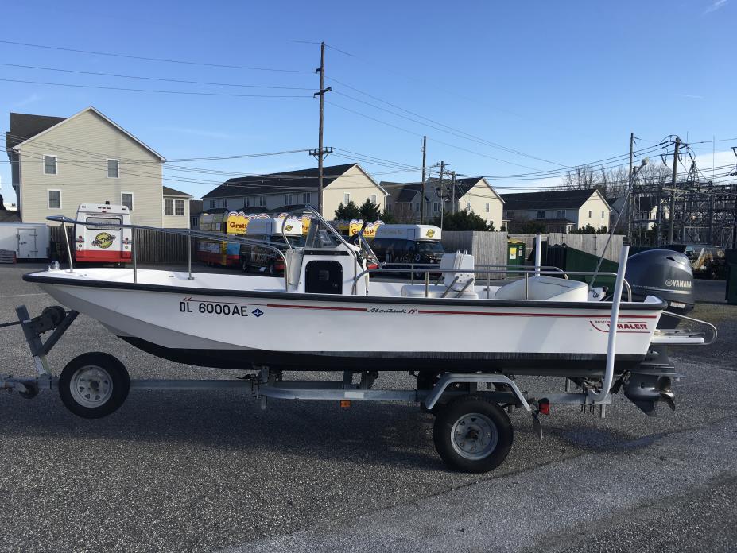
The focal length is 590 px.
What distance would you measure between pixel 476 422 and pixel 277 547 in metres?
2.09

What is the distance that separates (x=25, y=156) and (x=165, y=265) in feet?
53.4

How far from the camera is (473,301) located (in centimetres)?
490

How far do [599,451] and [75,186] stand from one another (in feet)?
137

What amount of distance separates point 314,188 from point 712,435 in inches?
2009

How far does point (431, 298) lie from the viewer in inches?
193

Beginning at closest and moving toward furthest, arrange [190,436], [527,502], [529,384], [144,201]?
[527,502]
[190,436]
[529,384]
[144,201]

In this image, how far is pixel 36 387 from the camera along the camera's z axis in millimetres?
5445

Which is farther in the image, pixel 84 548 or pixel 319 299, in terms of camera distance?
pixel 319 299

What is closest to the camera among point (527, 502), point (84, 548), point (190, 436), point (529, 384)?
point (84, 548)

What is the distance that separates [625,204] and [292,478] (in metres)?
3.67

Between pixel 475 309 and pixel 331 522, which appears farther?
pixel 475 309

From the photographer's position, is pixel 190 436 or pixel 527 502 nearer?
pixel 527 502

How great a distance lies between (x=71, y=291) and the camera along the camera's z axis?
5.20m

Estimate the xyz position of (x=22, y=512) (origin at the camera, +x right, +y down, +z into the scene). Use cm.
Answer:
(-235, 160, 404)

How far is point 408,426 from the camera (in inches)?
245

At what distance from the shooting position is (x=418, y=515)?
4.20m

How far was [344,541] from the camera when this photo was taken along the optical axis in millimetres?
3797

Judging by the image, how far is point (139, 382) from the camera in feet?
18.0

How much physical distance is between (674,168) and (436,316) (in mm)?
41536

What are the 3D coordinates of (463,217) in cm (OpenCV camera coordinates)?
(754, -472, 4741)

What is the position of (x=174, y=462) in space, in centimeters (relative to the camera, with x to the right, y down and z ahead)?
(-163, 156, 498)

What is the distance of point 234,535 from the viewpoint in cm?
384
